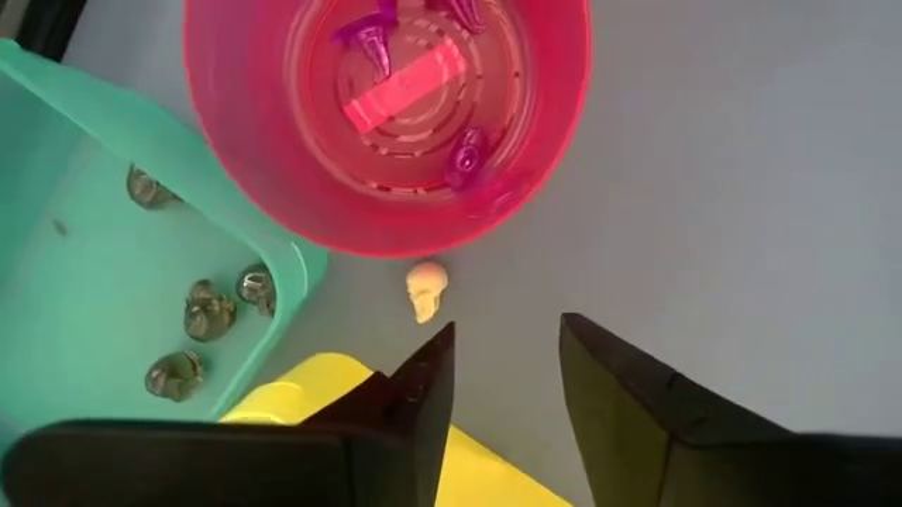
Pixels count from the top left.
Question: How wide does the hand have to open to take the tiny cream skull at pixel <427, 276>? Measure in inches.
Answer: Just about 0.6 inches.

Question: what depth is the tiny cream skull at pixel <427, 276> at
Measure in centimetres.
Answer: Around 18.2 centimetres.

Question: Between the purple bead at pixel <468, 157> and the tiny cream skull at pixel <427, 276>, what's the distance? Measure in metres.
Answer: approx 0.049 metres

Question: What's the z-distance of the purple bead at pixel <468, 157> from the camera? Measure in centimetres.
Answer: That's 17.4 centimetres.

